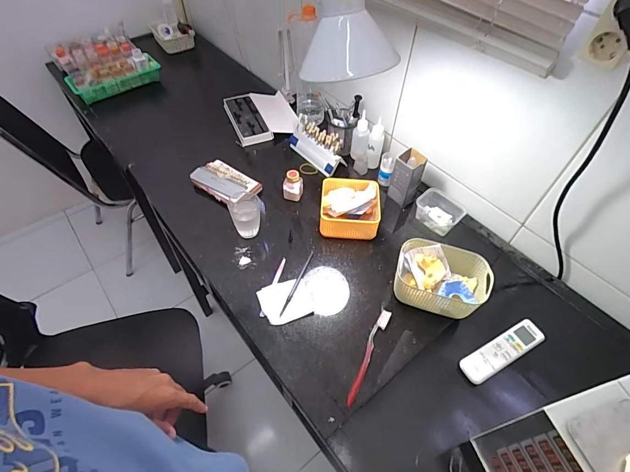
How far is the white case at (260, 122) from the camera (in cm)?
110.5
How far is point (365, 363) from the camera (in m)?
0.65
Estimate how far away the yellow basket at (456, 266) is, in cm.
71.8
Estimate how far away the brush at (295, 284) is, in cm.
74.3
